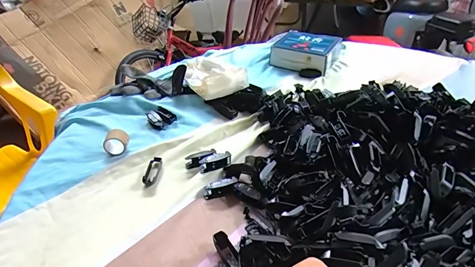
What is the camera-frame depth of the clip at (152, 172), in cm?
46.7
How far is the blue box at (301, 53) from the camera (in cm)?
81.1
